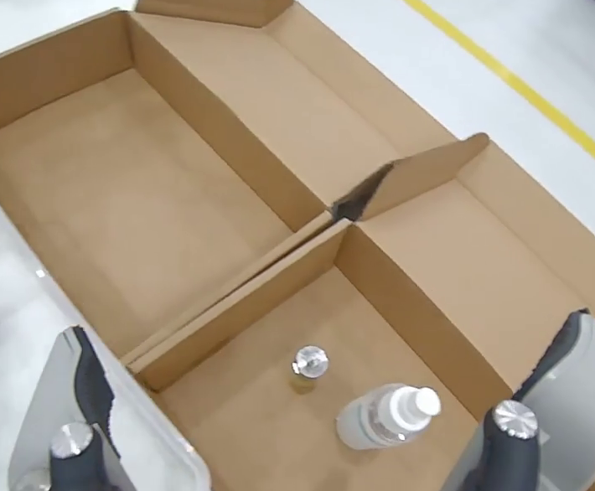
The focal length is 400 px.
Q1. the depth at point (517, 13)? Answer in inches. No need to be exact. Format: JSON
A1. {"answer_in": 72}

Q2. depth from camera for the small white bottle at pixel (388, 416)
Answer in inches. No need to be exact. Format: JSON
A2. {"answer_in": 9}

Q3. Is point (375, 17) in front of point (191, 374), as seen from the camera? Format: JSON
A3. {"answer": false}

Q4. Is the camera more than 25 in away from point (31, 41)? Format: JSON
A4. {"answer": false}

Q5. Estimate the camera's range to point (447, 112). Answer in inches. No need to be exact. Format: JSON
A5. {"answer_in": 57}

